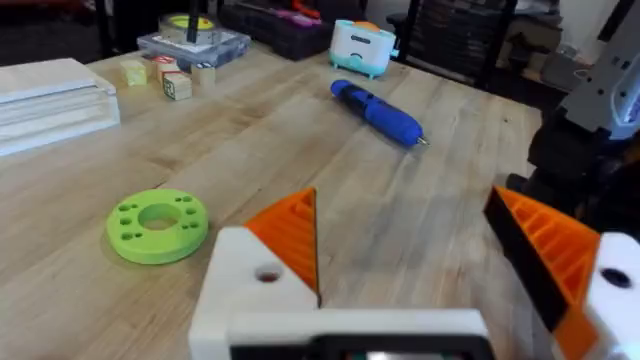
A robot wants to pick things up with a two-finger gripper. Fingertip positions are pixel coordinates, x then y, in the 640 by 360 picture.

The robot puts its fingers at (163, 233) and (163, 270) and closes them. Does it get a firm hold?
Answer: Yes

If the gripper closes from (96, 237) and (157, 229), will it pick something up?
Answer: Yes

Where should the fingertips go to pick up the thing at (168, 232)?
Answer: [[152, 227], [213, 258]]

